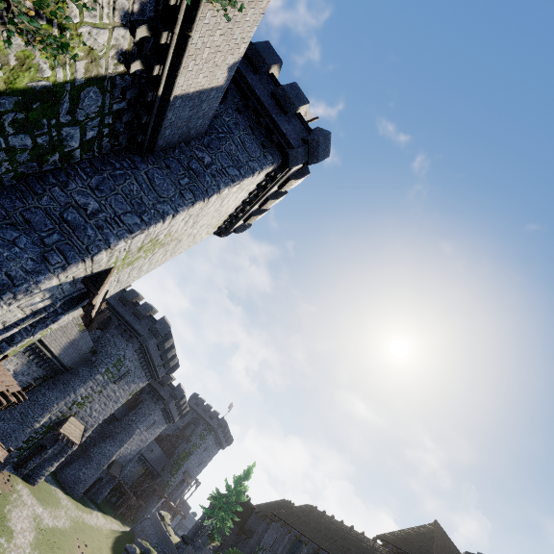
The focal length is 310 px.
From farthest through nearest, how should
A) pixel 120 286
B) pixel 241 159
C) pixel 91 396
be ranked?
pixel 91 396 → pixel 120 286 → pixel 241 159

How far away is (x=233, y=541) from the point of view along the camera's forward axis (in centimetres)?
4211

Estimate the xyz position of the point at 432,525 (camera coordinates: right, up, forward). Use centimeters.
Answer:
(1804, -2870, 3659)

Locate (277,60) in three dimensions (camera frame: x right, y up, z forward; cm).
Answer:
(2, 1140, 1562)

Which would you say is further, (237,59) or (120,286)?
(120,286)

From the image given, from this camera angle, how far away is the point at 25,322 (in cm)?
1121

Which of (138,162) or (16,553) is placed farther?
(16,553)

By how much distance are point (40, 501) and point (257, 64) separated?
40.7 meters

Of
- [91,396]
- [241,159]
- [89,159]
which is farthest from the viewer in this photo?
[91,396]

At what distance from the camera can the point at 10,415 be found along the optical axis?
85.8 ft

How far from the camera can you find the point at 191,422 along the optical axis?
73.3 meters

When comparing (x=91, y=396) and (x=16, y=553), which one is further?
(x=91, y=396)

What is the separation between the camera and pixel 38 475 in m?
31.4

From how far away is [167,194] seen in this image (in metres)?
11.7

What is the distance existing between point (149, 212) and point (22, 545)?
2620 cm

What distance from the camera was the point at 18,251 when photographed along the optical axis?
8.81 m

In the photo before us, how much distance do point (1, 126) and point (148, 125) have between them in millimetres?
3956

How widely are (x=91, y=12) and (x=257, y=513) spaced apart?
52.6m

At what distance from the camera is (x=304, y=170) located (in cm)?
1846

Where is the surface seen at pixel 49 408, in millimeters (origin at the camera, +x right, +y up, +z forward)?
(-19625, -11213, 27606)

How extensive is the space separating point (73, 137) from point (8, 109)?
2156 millimetres

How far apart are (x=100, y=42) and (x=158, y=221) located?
18.4ft

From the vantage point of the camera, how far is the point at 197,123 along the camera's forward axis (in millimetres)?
11949
